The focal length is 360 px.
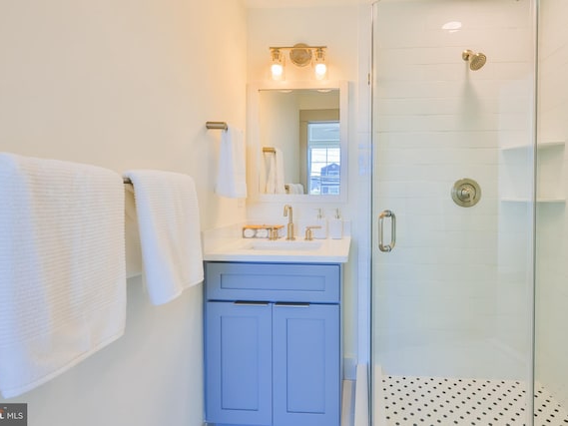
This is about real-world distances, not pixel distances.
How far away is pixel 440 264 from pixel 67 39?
7.00 feet

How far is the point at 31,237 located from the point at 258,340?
1.27m

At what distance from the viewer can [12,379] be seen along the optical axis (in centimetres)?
57

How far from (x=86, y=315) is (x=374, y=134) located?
6.25 ft

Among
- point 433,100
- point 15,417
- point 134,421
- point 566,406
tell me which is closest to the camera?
point 15,417

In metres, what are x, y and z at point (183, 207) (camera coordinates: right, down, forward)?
(-0.34, -0.02, 1.24)

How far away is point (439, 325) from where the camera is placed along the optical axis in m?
2.24

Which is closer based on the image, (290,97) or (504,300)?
(504,300)

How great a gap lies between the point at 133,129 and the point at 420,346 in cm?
203

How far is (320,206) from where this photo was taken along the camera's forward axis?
8.24 feet

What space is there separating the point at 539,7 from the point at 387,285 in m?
1.70

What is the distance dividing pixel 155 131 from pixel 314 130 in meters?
1.41

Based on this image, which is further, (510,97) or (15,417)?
(510,97)

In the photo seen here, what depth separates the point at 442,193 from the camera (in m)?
2.20

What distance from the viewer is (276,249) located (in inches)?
88.9

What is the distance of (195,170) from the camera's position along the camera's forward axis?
166cm

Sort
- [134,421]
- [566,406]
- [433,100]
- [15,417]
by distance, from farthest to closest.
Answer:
[433,100] → [566,406] → [134,421] → [15,417]

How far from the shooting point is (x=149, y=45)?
4.02 ft

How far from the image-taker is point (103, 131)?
1.01 metres

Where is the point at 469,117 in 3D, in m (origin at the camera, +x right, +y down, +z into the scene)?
(1.08, -0.56, 2.14)

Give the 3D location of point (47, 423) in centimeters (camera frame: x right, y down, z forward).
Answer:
(-53, 47, 81)

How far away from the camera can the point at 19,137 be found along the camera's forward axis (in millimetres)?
740

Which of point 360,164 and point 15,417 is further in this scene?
point 360,164
